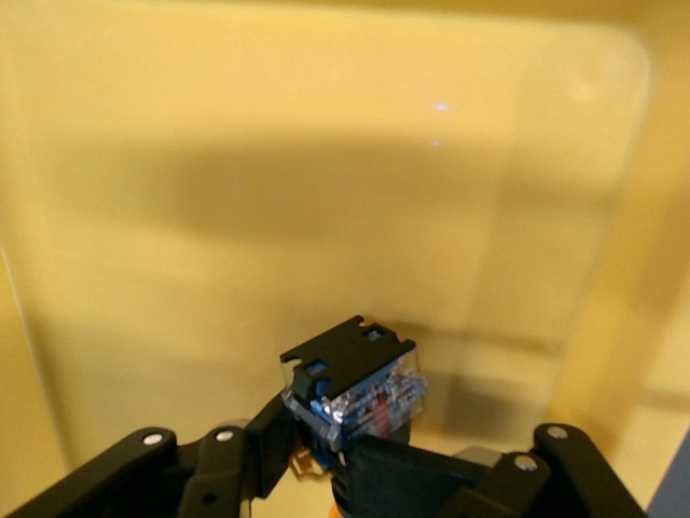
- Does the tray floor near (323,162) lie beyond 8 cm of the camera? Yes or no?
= yes
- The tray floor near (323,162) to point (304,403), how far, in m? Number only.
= 0.072
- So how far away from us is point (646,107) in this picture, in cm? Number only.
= 10.7
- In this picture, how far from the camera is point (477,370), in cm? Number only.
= 14.7
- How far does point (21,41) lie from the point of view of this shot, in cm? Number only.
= 13.5
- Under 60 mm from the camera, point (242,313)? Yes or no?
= no
